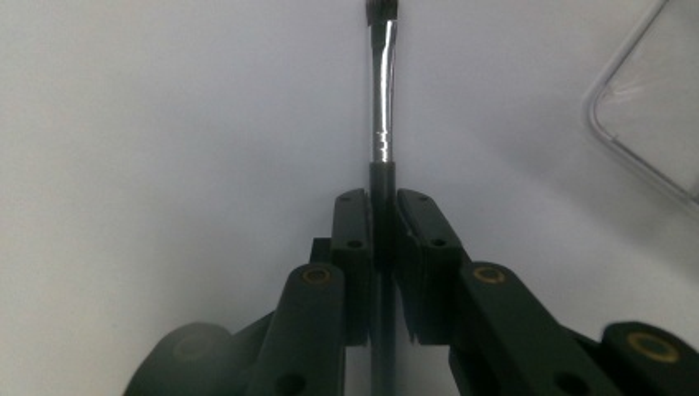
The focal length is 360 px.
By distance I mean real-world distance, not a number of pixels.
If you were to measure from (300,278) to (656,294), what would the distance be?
0.11m

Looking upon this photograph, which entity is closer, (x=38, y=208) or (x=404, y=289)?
(x=404, y=289)

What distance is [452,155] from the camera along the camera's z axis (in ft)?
0.35

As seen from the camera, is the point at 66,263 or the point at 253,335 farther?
the point at 66,263

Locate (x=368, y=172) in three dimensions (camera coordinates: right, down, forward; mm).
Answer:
(6, -7, 105)

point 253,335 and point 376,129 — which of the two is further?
point 376,129

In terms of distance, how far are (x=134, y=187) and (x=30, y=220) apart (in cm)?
3.3

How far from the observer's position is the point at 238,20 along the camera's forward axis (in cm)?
10.6

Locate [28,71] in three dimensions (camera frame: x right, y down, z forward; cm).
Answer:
(-9.5, -3.7, 10.5)

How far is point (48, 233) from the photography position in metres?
0.11

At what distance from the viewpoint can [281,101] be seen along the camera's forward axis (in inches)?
4.19

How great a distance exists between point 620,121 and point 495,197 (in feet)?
0.14

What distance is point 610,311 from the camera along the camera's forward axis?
0.11 m

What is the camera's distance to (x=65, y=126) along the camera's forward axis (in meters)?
0.11

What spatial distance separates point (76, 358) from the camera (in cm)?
10.9

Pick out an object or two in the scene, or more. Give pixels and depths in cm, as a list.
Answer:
- slim makeup brush [381,124]: 10.6 cm

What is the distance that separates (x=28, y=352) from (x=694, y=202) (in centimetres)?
20.7

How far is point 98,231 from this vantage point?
0.352ft
